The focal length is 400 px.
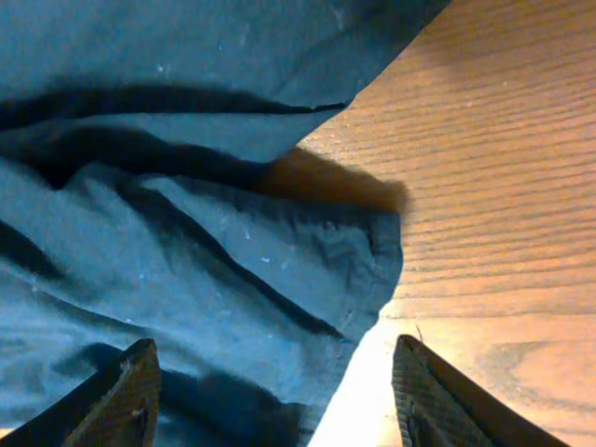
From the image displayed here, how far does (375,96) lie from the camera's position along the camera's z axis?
0.185 metres

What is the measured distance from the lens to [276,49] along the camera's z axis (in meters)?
0.172

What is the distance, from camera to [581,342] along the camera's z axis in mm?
210

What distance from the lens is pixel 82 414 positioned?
0.059 metres

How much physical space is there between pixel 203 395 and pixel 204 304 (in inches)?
2.93

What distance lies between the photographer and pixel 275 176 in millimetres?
201

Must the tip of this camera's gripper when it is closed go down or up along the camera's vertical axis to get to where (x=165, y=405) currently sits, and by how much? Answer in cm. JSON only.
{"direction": "down", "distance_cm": 6.8}

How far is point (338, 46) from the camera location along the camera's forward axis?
172 mm

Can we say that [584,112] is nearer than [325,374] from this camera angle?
Yes

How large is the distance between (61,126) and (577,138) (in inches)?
9.22

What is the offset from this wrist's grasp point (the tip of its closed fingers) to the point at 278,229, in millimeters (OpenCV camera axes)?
(-2, -32, 80)

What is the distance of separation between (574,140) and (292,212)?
0.417ft

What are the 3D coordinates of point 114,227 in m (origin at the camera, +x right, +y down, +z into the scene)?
(-0.078, 0.002, 0.167)

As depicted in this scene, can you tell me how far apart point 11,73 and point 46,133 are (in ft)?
0.120

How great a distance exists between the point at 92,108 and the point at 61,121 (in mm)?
16

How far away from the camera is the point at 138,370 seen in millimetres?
79

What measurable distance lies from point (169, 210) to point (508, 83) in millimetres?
156

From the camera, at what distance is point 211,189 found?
0.569 ft

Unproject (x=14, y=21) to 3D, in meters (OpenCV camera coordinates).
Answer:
(-0.132, -0.094, 0.178)

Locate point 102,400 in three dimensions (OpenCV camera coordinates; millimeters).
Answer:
(-32, 29, 64)

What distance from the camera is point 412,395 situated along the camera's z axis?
0.084 m

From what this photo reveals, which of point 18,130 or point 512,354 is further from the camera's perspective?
point 512,354

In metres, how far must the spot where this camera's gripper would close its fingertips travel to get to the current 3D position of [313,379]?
0.122

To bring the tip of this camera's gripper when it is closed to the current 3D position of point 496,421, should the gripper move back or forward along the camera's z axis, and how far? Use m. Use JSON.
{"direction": "back", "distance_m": 0.035}

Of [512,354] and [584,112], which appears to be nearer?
[584,112]
